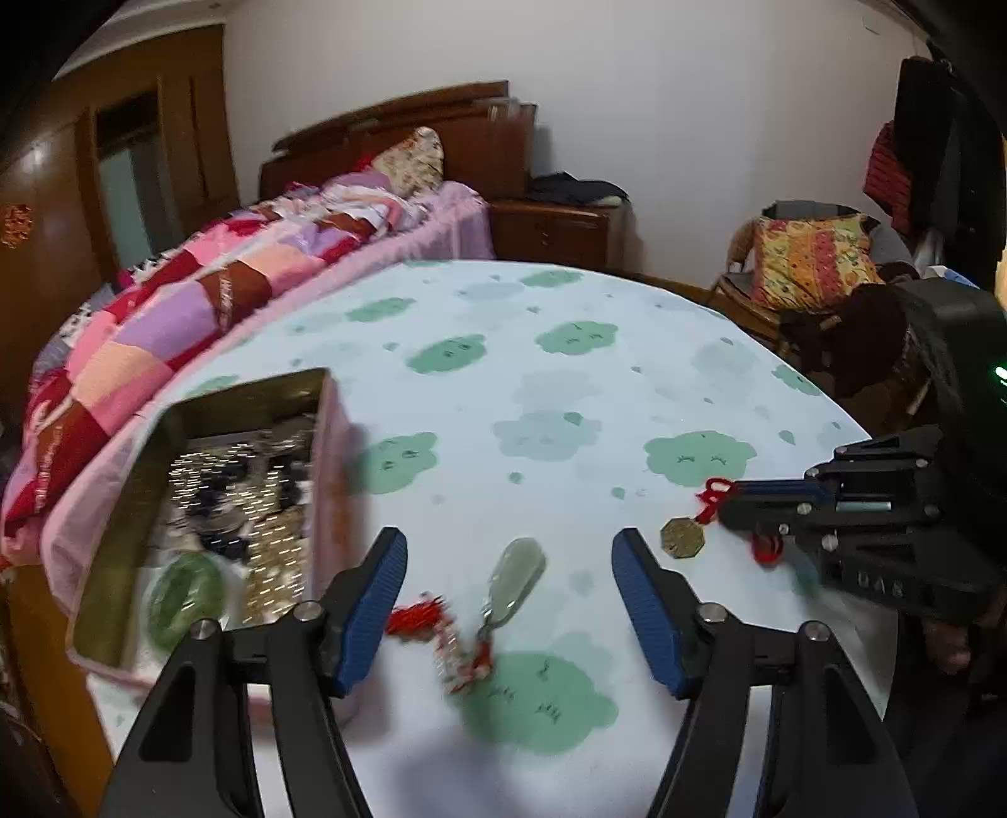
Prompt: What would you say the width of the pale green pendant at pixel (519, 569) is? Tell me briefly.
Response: Maybe 0.018 m.

